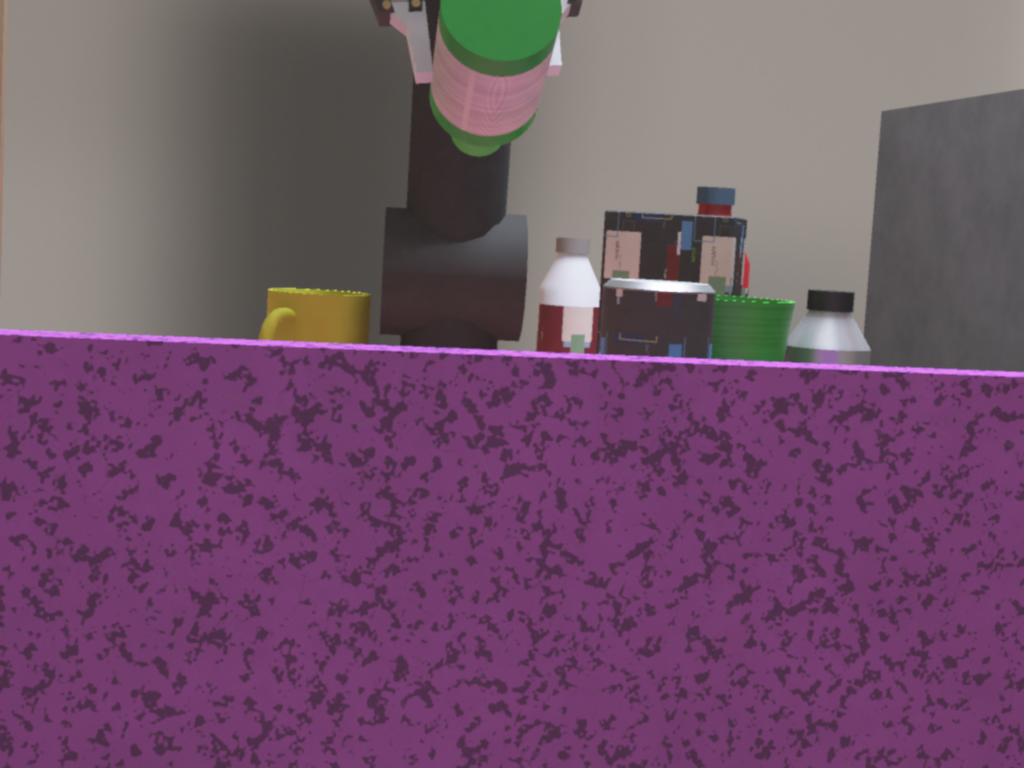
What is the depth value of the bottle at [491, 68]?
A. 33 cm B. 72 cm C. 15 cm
B
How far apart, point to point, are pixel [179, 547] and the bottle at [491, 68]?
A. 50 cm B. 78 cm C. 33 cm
C
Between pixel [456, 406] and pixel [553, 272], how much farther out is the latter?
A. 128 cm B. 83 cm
B
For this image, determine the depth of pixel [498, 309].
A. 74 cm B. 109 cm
B
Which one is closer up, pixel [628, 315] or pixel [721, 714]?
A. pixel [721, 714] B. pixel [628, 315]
A
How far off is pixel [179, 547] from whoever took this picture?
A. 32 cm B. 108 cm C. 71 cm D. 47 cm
D
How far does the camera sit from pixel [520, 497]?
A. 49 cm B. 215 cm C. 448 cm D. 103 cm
A
